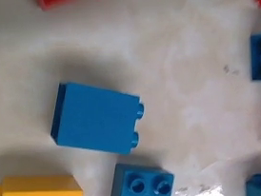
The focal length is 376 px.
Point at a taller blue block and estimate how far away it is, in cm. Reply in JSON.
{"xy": [97, 117], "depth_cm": 19.0}
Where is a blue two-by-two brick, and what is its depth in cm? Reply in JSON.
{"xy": [142, 193], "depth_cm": 21.3}
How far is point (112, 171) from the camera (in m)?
0.23
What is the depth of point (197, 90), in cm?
24.4
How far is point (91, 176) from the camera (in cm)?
22.4
